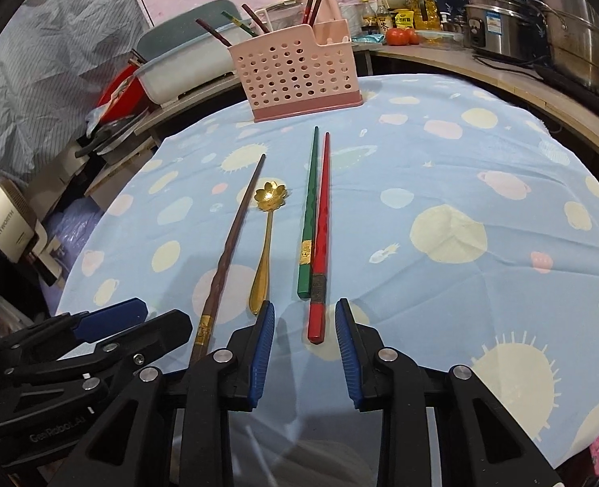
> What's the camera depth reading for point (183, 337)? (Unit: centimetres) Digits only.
11.3
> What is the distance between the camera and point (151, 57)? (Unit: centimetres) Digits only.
64.2
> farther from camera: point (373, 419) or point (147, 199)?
point (147, 199)
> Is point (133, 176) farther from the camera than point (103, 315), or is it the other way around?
point (133, 176)
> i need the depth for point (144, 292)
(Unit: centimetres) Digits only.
18.1
